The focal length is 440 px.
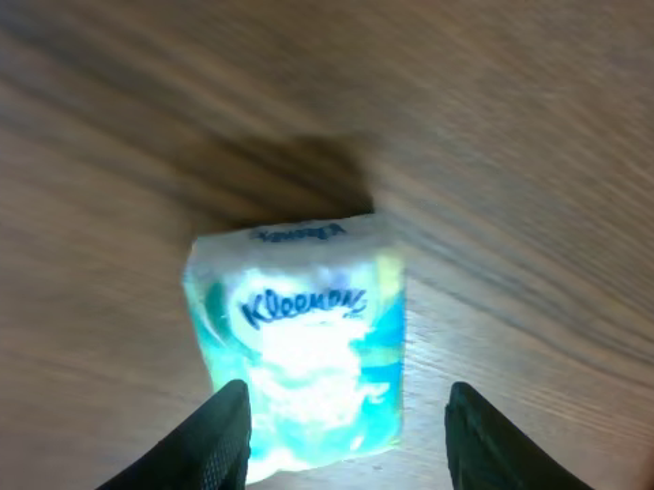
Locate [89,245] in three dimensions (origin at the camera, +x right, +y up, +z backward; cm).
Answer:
(-6.5, 0.0, -12.4)

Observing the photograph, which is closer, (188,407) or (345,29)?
(345,29)

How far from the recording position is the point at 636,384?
18.3 cm

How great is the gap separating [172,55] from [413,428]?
15.6 centimetres

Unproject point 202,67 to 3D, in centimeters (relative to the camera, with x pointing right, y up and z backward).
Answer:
(-3.0, 4.3, -10.7)

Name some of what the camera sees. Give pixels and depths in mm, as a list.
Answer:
- tissue pack (296, 349): 106 mm

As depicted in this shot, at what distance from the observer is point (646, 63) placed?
0.120 meters

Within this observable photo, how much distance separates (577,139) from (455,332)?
7.5 cm

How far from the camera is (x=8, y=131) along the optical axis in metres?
0.108

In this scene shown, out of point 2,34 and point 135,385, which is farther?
point 135,385

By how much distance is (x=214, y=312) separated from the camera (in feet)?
0.343

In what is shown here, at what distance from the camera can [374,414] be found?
12.1cm

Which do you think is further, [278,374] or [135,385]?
[135,385]

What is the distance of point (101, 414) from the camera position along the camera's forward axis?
0.152 metres

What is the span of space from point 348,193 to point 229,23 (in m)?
0.052

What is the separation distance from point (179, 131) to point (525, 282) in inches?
4.71

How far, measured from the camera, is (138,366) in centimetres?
14.5

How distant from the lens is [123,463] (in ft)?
0.537
